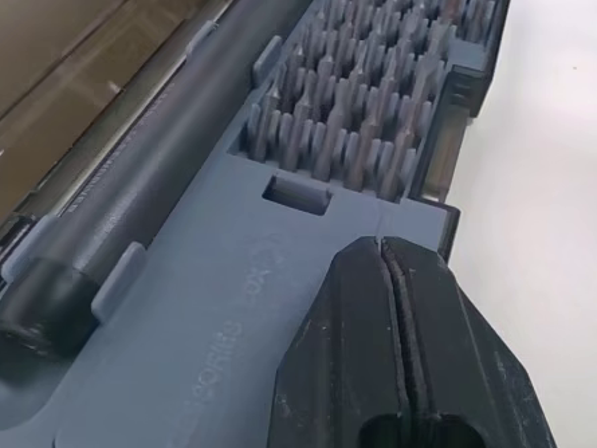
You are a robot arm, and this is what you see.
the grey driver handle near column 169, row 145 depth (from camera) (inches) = 4
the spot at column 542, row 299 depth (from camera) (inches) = 5
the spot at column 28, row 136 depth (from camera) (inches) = 5
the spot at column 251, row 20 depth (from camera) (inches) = 5
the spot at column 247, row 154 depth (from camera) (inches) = 5
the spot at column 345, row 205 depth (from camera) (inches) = 4
